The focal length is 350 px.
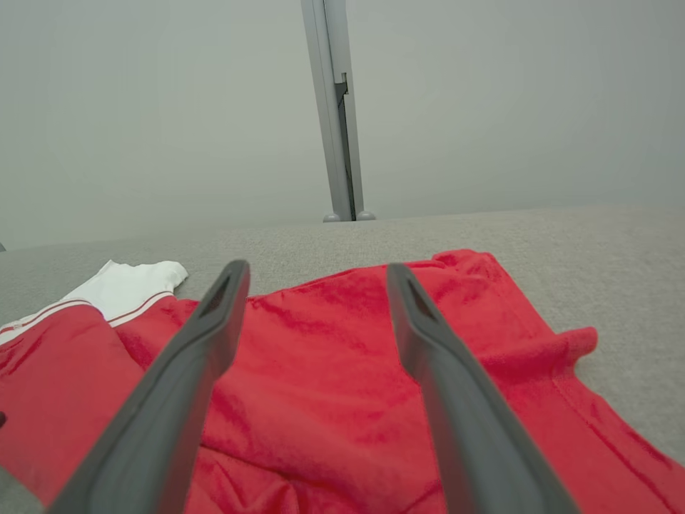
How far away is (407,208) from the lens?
0.698 meters

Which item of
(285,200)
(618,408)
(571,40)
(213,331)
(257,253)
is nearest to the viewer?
(213,331)

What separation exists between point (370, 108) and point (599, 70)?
13.84 inches

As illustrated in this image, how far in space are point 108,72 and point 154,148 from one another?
15.5 cm

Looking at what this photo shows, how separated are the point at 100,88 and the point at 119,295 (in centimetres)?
55.2

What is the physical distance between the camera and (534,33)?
51.8cm

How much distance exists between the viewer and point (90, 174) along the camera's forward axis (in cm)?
73.3

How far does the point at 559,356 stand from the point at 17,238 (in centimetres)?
120.8

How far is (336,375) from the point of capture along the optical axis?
0.206m

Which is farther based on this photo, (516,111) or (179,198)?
(179,198)

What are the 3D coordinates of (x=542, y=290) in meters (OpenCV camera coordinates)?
(0.147, 0.025, 0.263)

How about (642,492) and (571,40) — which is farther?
(571,40)

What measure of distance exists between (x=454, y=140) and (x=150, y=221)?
2.222 ft

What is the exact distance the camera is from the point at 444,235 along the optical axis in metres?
0.354

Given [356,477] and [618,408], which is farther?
[618,408]

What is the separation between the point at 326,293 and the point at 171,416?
0.195 metres

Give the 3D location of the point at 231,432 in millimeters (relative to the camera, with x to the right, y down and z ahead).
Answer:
(-55, 86, 167)

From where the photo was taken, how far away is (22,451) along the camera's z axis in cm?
15.9

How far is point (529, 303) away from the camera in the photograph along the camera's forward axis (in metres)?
0.238

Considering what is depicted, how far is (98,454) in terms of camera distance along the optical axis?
52 mm

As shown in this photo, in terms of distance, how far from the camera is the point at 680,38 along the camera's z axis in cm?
49.6

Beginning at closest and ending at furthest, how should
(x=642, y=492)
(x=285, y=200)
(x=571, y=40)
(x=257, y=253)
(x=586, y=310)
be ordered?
1. (x=642, y=492)
2. (x=586, y=310)
3. (x=257, y=253)
4. (x=571, y=40)
5. (x=285, y=200)

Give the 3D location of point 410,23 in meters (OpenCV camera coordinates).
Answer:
(0.104, -0.359, 0.529)
